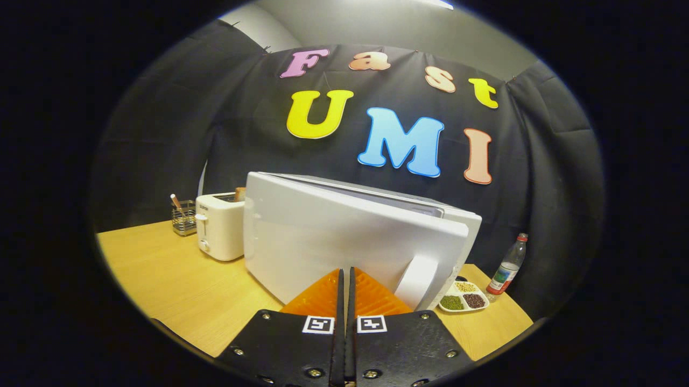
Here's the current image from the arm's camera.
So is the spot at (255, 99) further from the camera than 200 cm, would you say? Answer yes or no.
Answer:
No.
